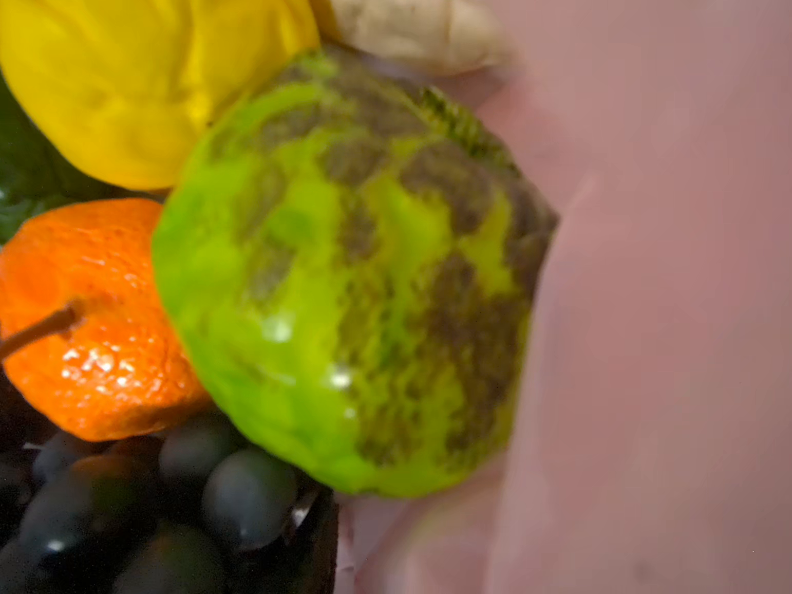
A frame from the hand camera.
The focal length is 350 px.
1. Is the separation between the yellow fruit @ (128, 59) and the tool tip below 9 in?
yep
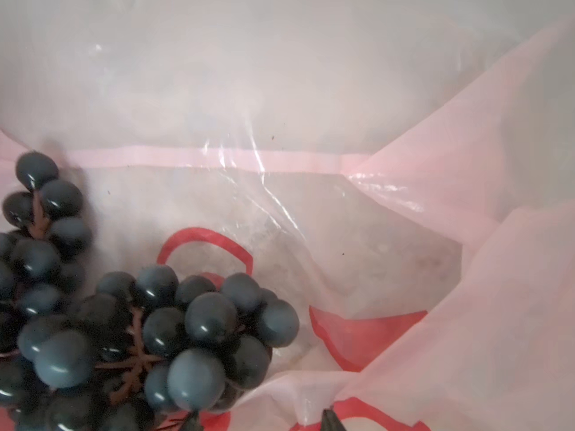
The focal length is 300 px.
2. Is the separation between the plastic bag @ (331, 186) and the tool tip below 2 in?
nope
